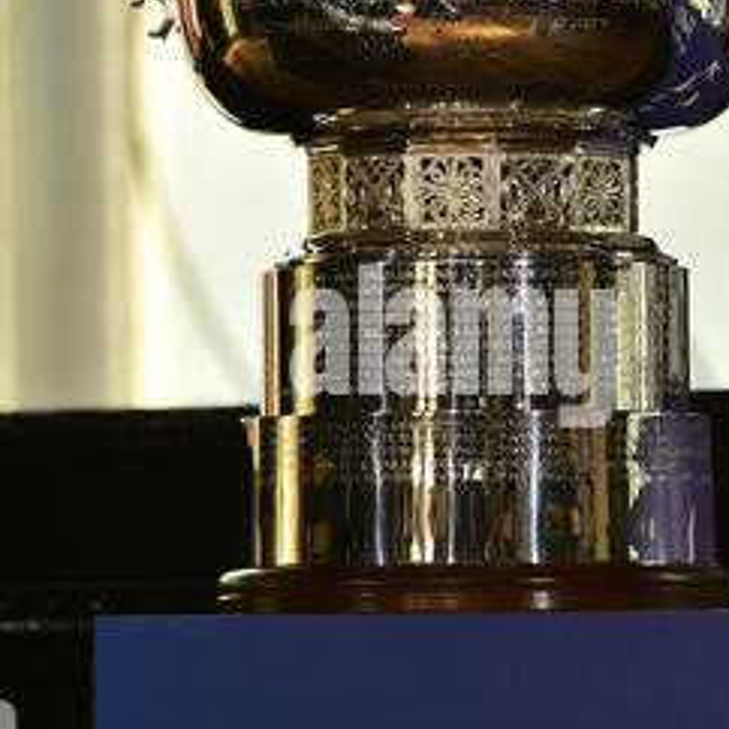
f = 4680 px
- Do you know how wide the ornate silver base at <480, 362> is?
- 0.34 m
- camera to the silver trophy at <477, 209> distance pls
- 3.41 m
